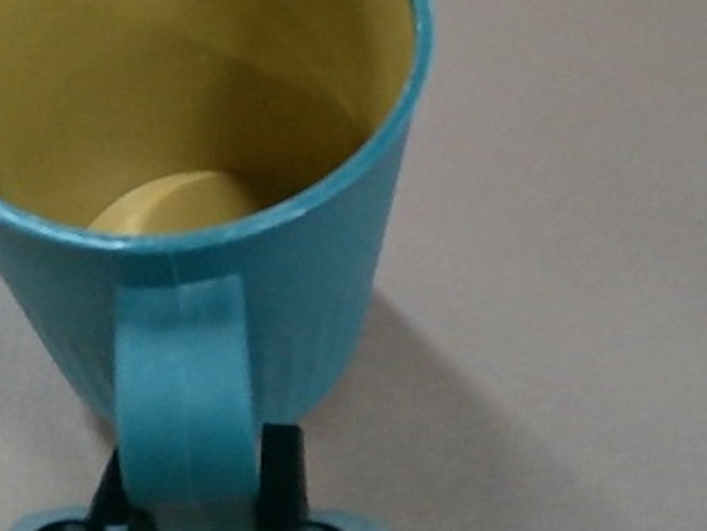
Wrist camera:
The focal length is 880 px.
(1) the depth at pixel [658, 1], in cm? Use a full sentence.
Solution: Relative to the camera, pixel [658, 1] sits at a depth of 27.6 centimetres.
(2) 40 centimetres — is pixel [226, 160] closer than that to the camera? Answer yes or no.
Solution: Yes.
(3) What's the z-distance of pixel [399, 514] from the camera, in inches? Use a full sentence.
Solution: The z-distance from the camera to pixel [399, 514] is 7.9 inches.
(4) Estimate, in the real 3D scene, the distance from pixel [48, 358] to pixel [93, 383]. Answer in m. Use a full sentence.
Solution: The real-world distance between pixel [48, 358] and pixel [93, 383] is approximately 0.056 metres.
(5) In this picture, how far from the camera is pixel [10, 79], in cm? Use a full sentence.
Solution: The depth of pixel [10, 79] is 15.6 centimetres.
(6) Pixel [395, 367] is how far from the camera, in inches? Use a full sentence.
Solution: Looking through the camera, pixel [395, 367] is about 8.6 inches away.
